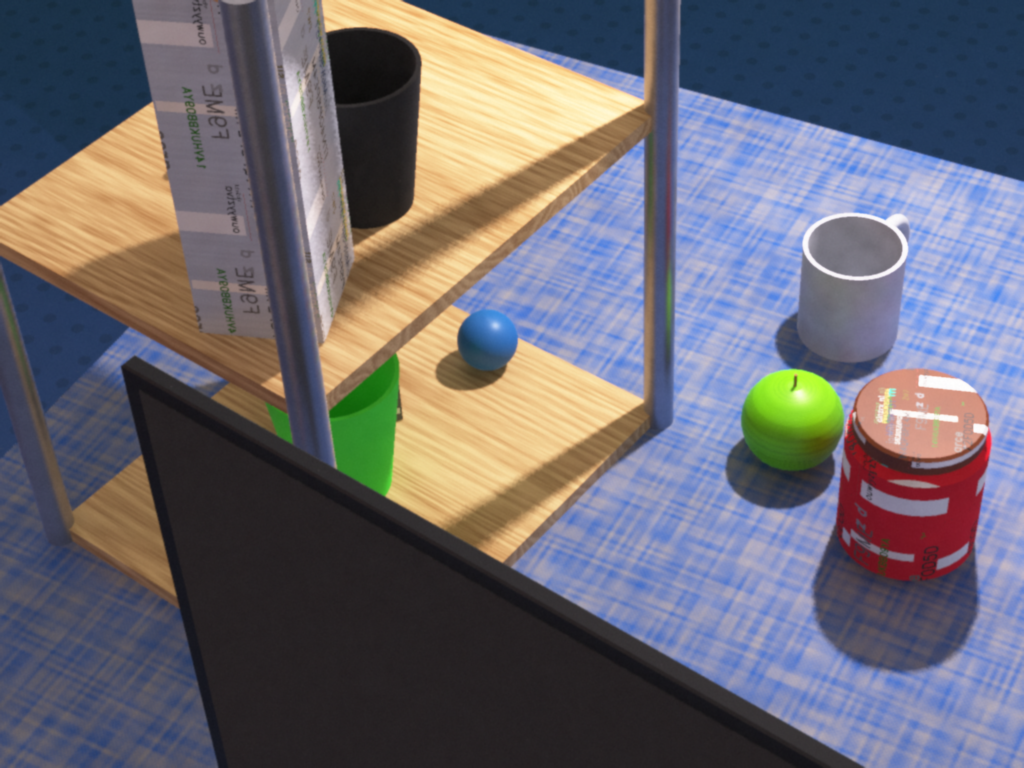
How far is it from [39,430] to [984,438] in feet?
1.912

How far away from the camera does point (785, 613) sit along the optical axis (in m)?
1.271

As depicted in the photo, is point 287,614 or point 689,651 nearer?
point 287,614

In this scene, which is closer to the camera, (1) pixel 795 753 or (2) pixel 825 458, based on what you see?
(1) pixel 795 753

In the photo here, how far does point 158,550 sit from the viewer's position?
131.7 cm

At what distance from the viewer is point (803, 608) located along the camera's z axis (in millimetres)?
1273

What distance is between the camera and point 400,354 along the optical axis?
1442mm

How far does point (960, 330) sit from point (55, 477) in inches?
25.20

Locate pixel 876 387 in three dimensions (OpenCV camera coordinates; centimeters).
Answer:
(22.6, 0.2, 125.4)

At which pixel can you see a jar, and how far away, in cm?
(913, 474), 121.7 cm

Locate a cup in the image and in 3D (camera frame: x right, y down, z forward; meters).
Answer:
[378,123], at (-0.072, -0.140, 1.087)

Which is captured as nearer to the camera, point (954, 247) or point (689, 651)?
point (689, 651)

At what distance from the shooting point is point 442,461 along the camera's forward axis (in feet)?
4.473

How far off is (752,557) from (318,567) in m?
0.551

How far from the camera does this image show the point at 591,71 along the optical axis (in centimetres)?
170.1

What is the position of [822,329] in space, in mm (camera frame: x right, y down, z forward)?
(218, -38, 1421)

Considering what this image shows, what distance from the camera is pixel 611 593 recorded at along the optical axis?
128.9 cm

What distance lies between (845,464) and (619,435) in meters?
0.177

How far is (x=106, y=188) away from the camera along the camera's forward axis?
118.4cm
